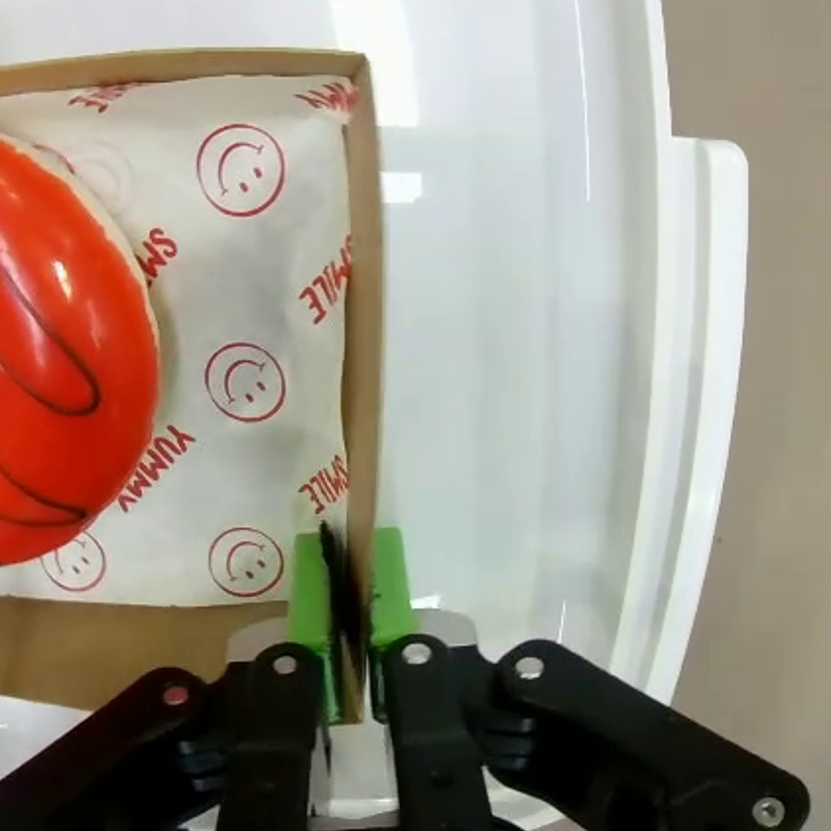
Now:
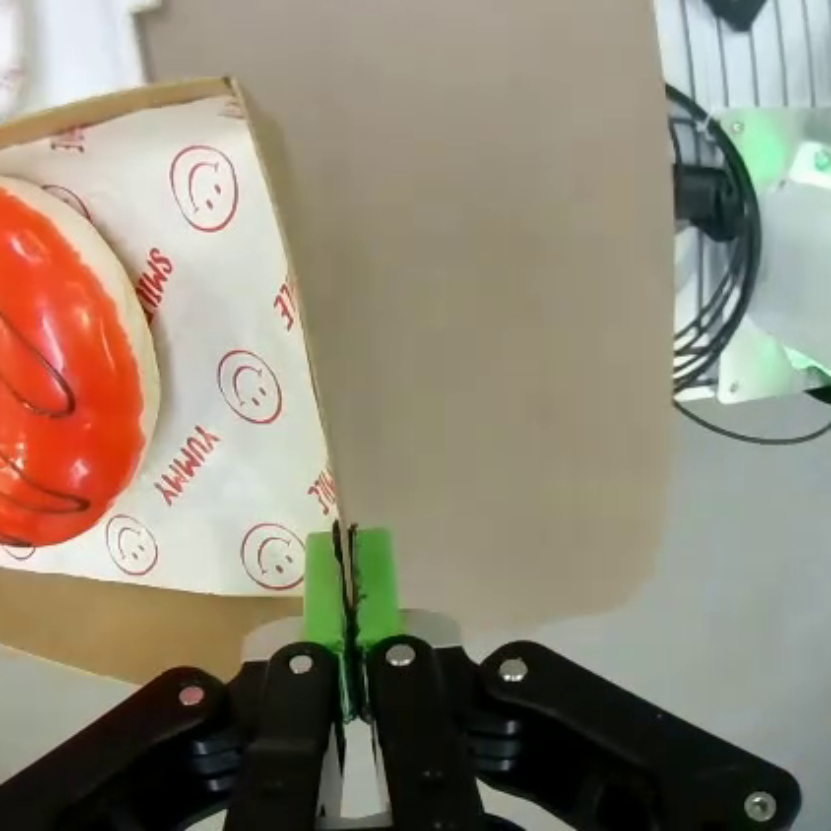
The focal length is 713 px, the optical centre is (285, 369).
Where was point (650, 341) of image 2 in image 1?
out of view
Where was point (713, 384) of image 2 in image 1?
out of view
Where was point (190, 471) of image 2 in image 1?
moved
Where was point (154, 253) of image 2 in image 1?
moved
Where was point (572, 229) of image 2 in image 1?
out of view
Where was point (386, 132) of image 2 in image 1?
out of view
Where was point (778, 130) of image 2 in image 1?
out of view
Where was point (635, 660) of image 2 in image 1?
hidden
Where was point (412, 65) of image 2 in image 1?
out of view
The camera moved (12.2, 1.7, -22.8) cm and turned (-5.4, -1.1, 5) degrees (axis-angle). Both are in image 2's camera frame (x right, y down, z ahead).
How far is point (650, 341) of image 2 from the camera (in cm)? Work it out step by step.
Same point in image 1: out of view, so can't triangulate
Depth ≈ 36.6 cm
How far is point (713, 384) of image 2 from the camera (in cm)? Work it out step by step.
Same point in image 1: out of view, so can't triangulate
Depth ≈ 50.3 cm
